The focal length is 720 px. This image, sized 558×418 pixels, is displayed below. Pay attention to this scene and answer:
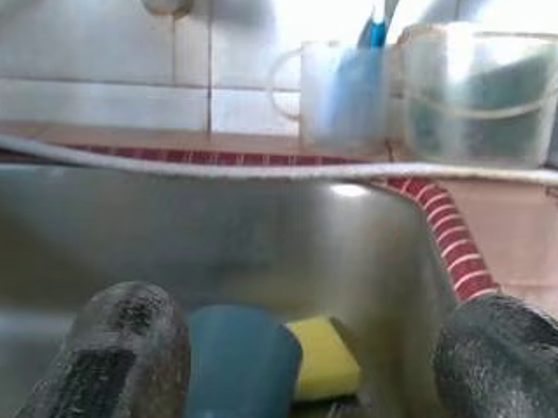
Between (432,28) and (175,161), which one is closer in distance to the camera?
(432,28)

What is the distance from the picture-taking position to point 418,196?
1.565 feet

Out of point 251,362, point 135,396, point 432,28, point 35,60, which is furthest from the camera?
point 35,60

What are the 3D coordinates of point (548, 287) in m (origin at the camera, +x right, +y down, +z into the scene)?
(0.127, 0.038, 0.330)

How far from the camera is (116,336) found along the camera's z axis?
0.08m

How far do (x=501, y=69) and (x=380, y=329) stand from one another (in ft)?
0.64

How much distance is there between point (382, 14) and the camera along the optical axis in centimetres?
49.6

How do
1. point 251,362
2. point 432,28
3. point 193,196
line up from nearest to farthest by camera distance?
point 251,362
point 432,28
point 193,196

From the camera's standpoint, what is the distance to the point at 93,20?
0.58 meters

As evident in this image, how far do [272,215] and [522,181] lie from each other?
17.7cm

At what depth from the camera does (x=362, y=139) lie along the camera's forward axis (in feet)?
1.73

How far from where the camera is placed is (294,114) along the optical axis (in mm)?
590

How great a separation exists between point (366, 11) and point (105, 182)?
0.736 ft

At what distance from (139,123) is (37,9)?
12.0cm

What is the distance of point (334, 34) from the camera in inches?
22.46

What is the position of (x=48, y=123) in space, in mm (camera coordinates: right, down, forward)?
(-197, -72, 600)

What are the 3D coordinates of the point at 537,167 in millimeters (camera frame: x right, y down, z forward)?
(177, -28, 487)

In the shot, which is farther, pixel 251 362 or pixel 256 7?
pixel 256 7

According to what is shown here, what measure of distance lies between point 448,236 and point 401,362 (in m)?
0.11

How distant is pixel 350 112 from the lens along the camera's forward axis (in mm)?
523

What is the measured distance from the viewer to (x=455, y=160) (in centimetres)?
48.0

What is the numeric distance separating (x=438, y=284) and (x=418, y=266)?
0.192ft

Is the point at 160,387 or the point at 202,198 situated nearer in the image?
the point at 160,387
